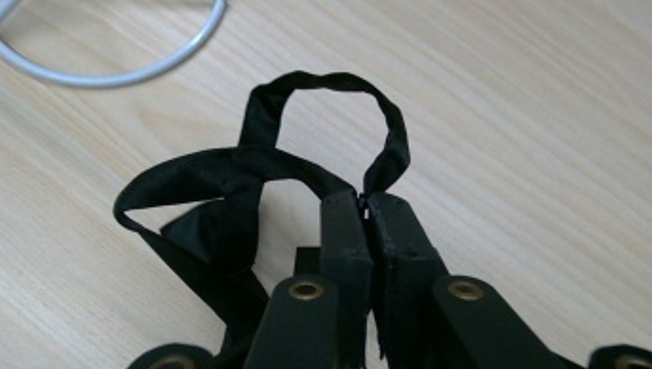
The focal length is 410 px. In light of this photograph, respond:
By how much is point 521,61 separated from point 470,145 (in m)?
0.07

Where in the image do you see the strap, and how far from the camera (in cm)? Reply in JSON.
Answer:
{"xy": [326, 84], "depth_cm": 23.0}

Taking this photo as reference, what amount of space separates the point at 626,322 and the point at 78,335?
0.897 ft

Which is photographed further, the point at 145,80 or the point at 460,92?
the point at 460,92

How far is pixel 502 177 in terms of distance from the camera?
230 millimetres

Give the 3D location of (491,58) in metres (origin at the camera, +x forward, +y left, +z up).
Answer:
(0.251, -0.099, 0.076)

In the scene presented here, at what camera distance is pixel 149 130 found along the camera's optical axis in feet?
0.69

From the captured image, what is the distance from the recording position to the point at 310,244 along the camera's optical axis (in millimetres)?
206

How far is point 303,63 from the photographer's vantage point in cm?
23.4

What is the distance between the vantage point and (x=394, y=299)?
7.6 centimetres

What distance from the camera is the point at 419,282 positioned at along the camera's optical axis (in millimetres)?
76

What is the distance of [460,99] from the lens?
9.46 inches

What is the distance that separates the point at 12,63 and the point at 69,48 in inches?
1.09

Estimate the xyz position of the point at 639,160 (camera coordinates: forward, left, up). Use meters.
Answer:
(0.244, -0.186, 0.014)

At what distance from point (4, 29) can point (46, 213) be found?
104 mm

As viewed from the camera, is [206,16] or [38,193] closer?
[38,193]

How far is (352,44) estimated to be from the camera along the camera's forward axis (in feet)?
0.79

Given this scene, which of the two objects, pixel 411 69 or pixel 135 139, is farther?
pixel 411 69
